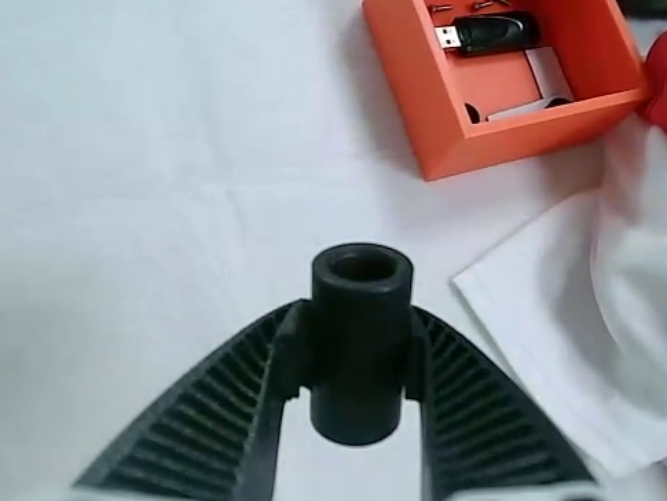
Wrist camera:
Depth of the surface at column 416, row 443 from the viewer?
Depth: 256 millimetres.
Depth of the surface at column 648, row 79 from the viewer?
Depth: 269 millimetres.
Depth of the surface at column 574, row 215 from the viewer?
Depth: 297 millimetres.
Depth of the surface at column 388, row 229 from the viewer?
Depth: 282 millimetres.
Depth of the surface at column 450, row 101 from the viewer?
Depth: 250 millimetres.
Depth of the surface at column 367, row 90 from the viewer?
Depth: 300 millimetres.
